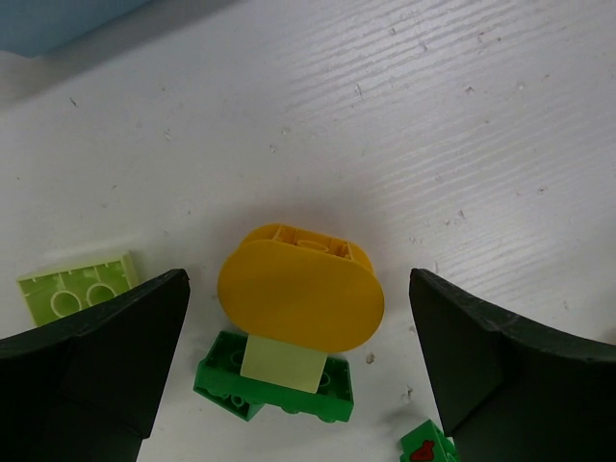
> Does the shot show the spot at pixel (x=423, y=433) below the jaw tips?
Yes.
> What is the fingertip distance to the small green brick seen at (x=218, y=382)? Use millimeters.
The gap from the gripper tips to the small green brick seen at (x=218, y=382) is around 52 mm.
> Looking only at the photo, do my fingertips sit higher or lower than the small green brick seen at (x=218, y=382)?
The fingertips are higher in the photo.
